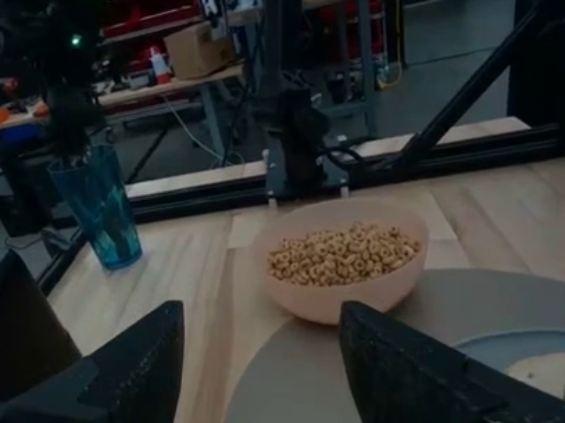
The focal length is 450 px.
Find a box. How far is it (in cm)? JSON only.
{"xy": [200, 54], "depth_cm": 255.8}
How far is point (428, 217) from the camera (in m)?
0.566
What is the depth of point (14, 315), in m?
0.354
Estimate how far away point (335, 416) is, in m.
0.351
